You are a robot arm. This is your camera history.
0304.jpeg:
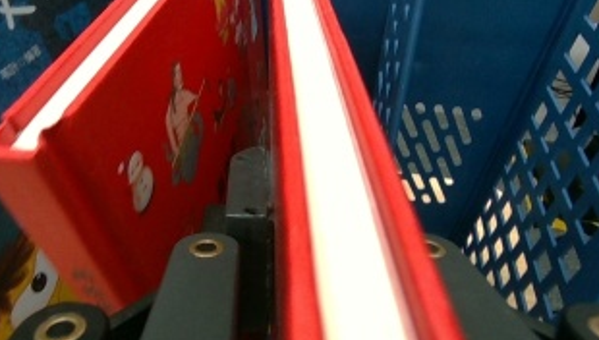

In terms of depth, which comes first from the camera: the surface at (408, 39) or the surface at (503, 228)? Looking at the surface at (408, 39) and the surface at (503, 228), what sits nearer the lens is the surface at (408, 39).
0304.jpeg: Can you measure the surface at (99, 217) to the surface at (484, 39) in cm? The vector from the surface at (99, 217) to the surface at (484, 39) has a length of 22.0cm.
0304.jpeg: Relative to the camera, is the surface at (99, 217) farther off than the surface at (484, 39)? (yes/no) no
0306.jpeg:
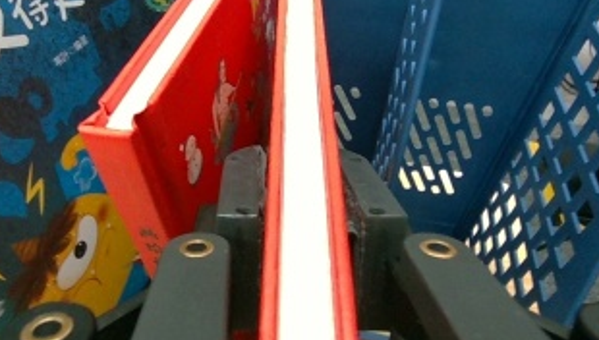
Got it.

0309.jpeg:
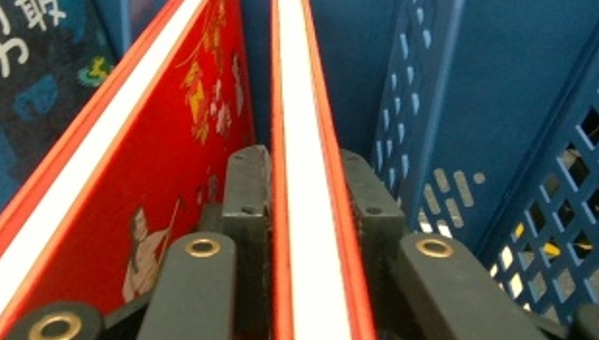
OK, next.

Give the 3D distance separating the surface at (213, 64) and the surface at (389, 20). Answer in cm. The direct distance between the surface at (213, 64) and the surface at (389, 20) works out to 8.8cm.
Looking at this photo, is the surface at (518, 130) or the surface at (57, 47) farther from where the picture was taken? Of the two, the surface at (518, 130) and the surface at (57, 47), the farther is the surface at (518, 130).
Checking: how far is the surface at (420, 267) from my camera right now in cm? Seen from the camera, the surface at (420, 267) lies at a depth of 6.6cm.
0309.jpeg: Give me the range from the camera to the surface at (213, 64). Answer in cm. The camera is separated from the surface at (213, 64) by 14.0cm.
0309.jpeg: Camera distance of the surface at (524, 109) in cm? The z-distance from the camera to the surface at (524, 109) is 21.1cm.
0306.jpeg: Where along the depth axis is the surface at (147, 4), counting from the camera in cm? The depth of the surface at (147, 4) is 22.1cm.
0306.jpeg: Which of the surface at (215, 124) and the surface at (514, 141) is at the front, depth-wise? Between the surface at (215, 124) and the surface at (514, 141), the lens is nearest to the surface at (215, 124).
